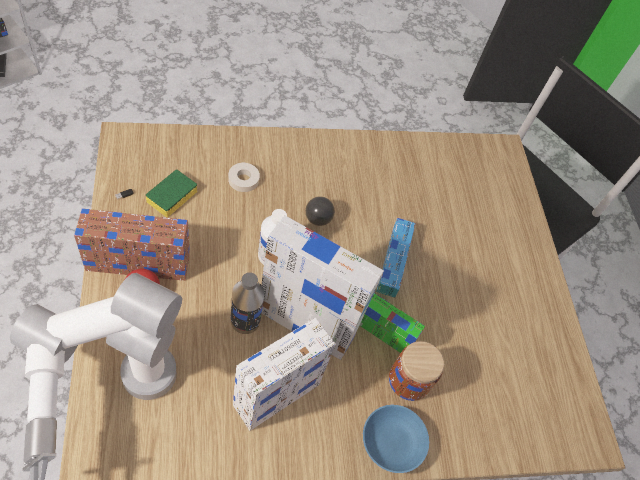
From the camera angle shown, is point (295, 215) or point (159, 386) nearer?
point (159, 386)

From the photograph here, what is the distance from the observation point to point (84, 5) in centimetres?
313.2

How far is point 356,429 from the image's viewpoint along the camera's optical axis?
4.136 ft

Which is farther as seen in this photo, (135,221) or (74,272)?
(74,272)

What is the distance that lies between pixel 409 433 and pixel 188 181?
0.719 meters

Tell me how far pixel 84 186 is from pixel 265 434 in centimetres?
169.0

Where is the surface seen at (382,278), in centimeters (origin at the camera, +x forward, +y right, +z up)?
(140.4, 13.3, -8.2)

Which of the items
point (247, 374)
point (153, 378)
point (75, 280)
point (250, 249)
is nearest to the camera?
point (247, 374)

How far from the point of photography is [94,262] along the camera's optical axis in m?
1.327

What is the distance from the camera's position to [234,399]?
47.84 inches

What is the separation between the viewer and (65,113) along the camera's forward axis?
2.770 meters

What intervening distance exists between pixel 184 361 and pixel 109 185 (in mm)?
459

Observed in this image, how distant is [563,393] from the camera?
4.470 ft

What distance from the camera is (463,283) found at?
1472 millimetres

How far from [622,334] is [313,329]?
1.885 meters

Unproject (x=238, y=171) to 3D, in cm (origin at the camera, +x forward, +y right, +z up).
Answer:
(152.7, -18.9, 15.9)

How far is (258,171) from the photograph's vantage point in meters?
1.534
